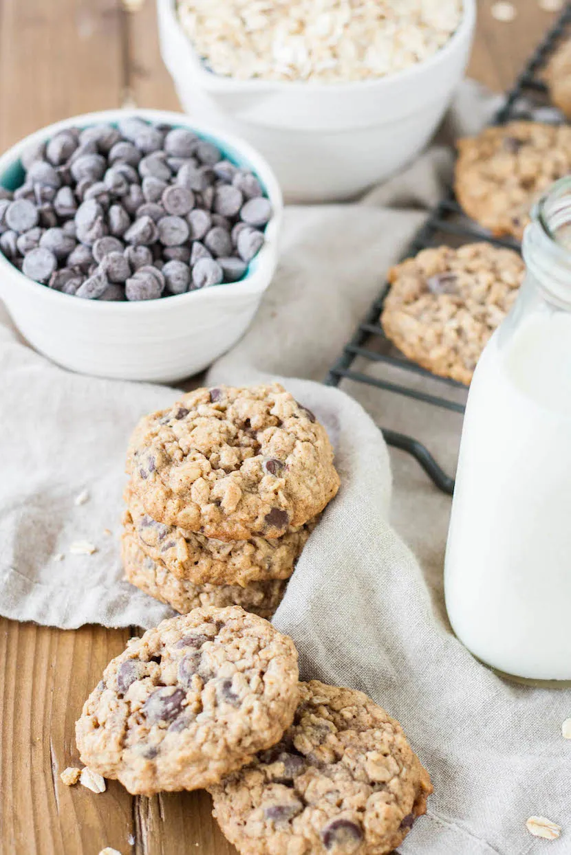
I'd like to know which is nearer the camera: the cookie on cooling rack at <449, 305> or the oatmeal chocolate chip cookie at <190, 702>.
the oatmeal chocolate chip cookie

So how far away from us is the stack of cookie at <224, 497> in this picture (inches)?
19.2 inches

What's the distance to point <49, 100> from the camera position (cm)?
72.8 centimeters

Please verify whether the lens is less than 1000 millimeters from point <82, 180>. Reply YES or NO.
YES

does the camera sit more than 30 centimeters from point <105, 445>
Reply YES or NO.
YES

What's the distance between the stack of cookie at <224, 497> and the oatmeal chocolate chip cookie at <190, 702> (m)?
0.072 meters

